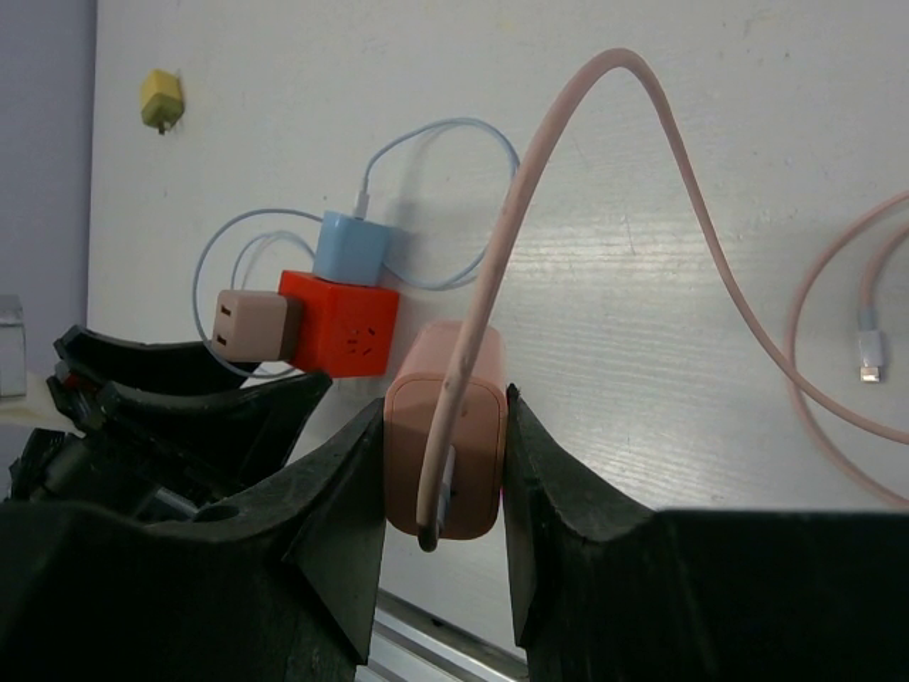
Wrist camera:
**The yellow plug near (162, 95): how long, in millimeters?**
62 mm

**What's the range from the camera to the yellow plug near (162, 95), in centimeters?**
56 cm

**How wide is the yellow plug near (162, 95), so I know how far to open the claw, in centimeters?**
4 cm

